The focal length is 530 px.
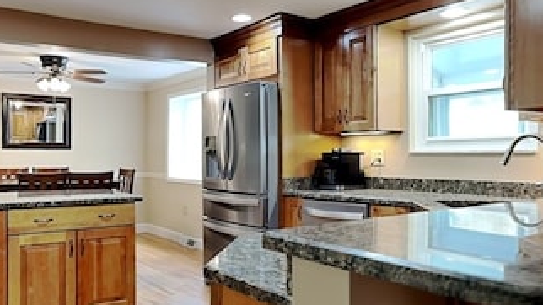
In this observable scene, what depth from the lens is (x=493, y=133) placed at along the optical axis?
3.65 metres

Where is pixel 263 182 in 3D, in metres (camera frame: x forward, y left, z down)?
(4.25, 0.07, 0.25)

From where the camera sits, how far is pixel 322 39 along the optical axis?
14.7 ft

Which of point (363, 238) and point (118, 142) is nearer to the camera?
point (363, 238)

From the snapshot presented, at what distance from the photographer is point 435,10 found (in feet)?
11.8

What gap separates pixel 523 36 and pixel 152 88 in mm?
6164

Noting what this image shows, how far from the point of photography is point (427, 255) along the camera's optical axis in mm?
708

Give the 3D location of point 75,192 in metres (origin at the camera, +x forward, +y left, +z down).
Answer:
(3.56, 1.36, 0.28)

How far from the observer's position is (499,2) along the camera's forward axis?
134 inches

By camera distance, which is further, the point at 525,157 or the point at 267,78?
the point at 267,78

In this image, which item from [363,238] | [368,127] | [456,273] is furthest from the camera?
[368,127]

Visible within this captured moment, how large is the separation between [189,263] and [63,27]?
8.86 ft

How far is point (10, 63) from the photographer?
5.94 metres

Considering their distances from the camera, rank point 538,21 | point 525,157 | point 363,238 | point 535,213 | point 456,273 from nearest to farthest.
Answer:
point 456,273 → point 363,238 → point 535,213 → point 538,21 → point 525,157

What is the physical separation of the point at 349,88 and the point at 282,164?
0.80 meters

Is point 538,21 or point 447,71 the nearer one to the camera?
point 538,21

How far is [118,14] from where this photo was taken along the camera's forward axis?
161 inches

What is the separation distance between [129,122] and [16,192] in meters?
4.30

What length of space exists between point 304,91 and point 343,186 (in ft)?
2.77

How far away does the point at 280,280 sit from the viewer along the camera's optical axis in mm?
1120

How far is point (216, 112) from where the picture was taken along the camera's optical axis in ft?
15.3

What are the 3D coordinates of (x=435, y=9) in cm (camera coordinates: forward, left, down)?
(355, -105, -92)

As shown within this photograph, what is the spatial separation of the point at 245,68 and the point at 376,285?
396cm
